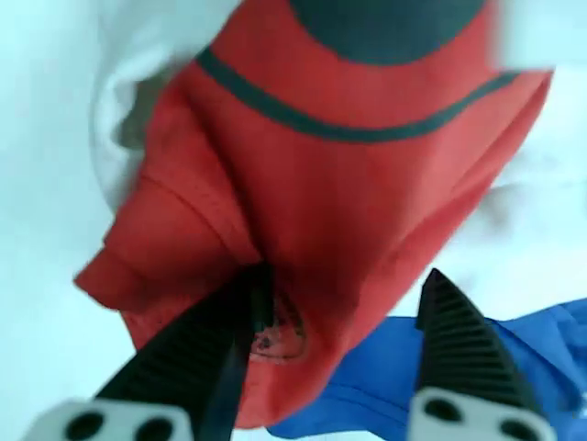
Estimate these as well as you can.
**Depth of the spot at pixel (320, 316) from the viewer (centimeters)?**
13.9 cm.

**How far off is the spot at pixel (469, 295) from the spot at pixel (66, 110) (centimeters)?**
18.8 cm.

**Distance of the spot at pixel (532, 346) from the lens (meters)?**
0.158 m.

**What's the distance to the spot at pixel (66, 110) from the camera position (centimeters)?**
19.0 cm.

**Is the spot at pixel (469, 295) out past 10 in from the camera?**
Nope.

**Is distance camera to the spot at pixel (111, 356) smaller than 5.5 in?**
Nope.

